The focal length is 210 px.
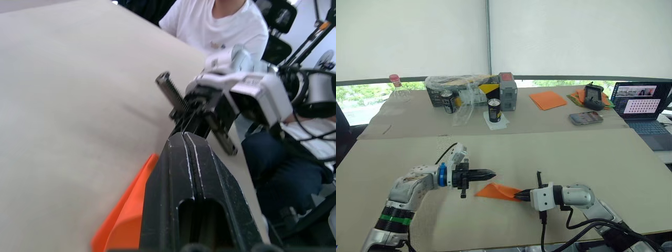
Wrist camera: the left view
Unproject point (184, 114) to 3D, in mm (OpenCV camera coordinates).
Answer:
(20, -12, 231)

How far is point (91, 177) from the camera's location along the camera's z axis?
0.509ft

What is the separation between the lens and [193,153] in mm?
72

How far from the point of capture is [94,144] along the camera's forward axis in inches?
7.07

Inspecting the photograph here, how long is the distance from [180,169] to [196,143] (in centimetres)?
1.6

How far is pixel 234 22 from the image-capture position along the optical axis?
2.837ft

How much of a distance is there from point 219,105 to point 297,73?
0.558 ft

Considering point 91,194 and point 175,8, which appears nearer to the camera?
point 91,194

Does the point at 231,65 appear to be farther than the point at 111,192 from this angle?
Yes

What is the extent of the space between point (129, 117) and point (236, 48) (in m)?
0.158

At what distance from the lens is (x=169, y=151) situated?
0.246 feet

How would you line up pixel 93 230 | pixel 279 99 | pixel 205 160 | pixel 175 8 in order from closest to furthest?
pixel 205 160
pixel 93 230
pixel 279 99
pixel 175 8

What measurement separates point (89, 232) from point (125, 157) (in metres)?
0.070

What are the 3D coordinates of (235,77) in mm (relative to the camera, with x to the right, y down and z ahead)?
(67, -47, 203)

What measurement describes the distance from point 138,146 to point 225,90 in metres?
0.104

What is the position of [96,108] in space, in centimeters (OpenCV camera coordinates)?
(-7.4, -1.8, 21.4)

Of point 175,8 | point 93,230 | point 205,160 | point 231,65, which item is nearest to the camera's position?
point 205,160

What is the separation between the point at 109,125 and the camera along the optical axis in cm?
20.4

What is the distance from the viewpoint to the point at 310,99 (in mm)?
267

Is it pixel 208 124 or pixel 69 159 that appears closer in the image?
pixel 69 159

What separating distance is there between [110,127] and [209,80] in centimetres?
11.6

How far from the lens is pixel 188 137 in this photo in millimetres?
83

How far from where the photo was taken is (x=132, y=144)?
0.198 m
